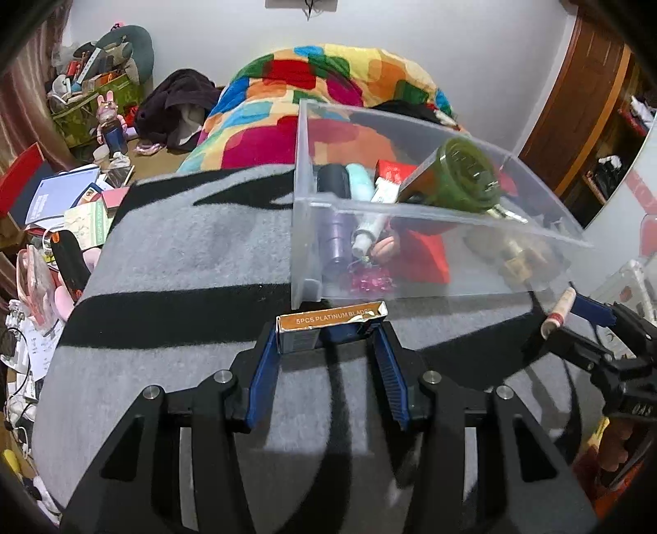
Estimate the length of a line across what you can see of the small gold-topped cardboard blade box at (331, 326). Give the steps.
True span ~ 4.7 cm
Edge pixels: (277, 335), (382, 319)
Apparent span = sqrt((382 - 277)**2 + (335 - 319)**2) = 106 px
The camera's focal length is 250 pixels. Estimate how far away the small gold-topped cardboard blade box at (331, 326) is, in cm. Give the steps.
Distance = focal length * true span / apparent span = 250 * 4.7 / 106 = 11.1 cm
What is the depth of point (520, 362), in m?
0.13
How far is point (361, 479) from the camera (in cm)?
8.6
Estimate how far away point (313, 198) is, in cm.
8.9
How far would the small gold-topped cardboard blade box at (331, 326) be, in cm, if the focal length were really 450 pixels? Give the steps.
Distance = focal length * true span / apparent span = 450 * 4.7 / 106 = 20.0 cm
